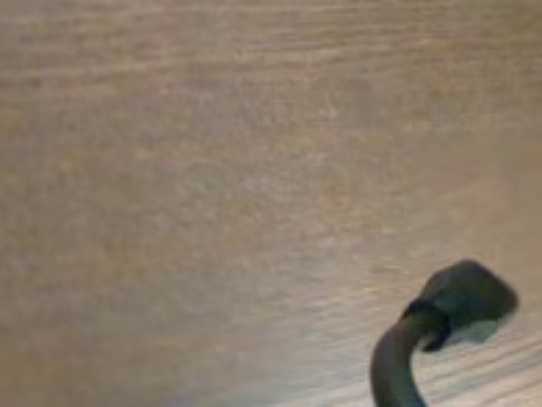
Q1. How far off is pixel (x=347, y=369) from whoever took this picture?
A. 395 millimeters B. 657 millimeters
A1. A.

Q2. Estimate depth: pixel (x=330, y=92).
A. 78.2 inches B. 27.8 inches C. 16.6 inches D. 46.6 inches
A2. C.

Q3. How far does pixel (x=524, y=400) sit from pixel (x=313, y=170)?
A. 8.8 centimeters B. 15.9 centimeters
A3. B.

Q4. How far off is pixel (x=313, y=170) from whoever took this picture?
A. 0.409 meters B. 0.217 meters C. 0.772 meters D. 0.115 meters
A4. A.

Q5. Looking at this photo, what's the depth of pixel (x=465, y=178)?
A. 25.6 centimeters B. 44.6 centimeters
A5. B.

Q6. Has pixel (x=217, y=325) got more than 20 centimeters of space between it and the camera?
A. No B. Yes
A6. B.

